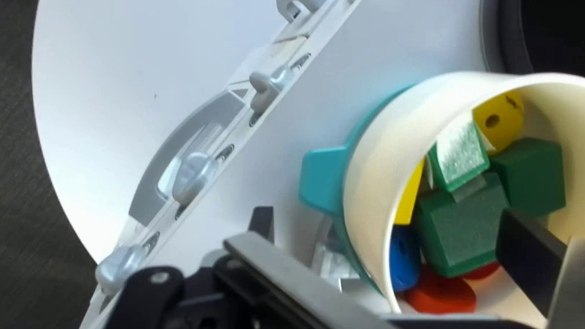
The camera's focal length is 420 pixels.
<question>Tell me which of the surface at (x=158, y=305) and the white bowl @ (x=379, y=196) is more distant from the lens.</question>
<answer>white bowl @ (x=379, y=196)</answer>
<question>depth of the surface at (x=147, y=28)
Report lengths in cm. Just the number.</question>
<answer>59.6</answer>
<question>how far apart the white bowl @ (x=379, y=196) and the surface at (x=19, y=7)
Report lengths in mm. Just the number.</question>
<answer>1401</answer>
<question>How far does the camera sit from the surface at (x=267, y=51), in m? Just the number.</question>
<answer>0.447</answer>
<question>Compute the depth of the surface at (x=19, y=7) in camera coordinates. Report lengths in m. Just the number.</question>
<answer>1.217</answer>
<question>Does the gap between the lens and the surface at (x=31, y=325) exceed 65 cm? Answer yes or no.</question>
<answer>yes</answer>
